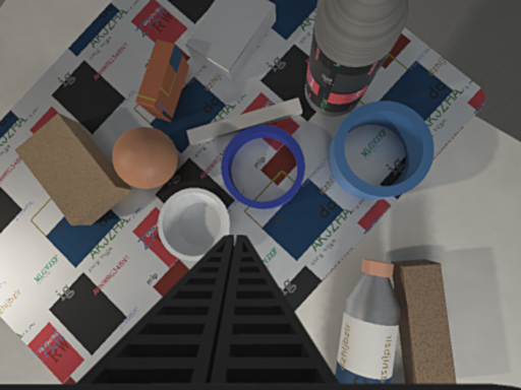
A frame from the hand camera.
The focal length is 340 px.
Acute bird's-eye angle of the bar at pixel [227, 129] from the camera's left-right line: 15°
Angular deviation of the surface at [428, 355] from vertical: 90°
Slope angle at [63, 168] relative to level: 0°
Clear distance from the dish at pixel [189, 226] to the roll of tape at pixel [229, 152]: 1.2 cm
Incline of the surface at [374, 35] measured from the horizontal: 64°
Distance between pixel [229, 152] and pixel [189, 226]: 9.7 cm
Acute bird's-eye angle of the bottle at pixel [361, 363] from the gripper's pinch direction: 81°
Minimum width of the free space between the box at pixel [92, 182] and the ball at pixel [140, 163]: 1.0 cm
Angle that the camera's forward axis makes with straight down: 6°
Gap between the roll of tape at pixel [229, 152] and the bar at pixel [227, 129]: 0.5 cm
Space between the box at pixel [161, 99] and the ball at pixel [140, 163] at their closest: 1.9 cm
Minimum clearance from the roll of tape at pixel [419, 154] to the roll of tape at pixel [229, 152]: 2.8 cm
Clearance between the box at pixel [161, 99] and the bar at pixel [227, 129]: 2.6 cm
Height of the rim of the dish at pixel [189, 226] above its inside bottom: 2.5 cm
